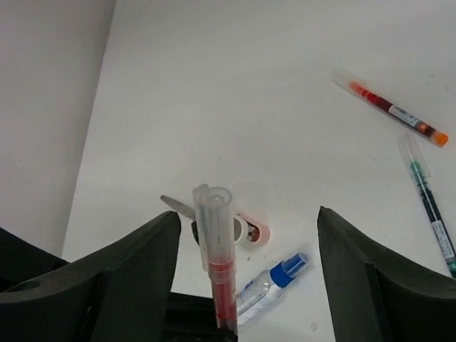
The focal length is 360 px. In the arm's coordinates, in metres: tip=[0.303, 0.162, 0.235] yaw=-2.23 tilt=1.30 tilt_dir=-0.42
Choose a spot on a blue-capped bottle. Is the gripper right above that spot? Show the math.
Blue-capped bottle: at (266, 288)
Spot straight below the gripper: (418, 255)
Error right in the image ≈ -0.146 m
Error up in the image ≈ -0.023 m
Image right, in the arm's axes = (cos(yaw), sin(yaw)) = (cos(-2.23), sin(-2.23)) = (-0.612, -0.790)
Image up, in the arm's axes = (-sin(yaw), cos(yaw)) = (0.790, -0.612)
Move = error right × image right + error up × image up = -0.146 × (-0.612, -0.790) + (-0.023) × (0.790, -0.612) = (0.071, 0.129) m
New position = tip + move = (0.303, 0.162) + (0.071, 0.129) = (0.374, 0.291) m
Distance to move = √(0.071² + 0.129²) = 0.147 m
Lined up (within 0.02 m)? 0.147 ≥ 0.02, so no
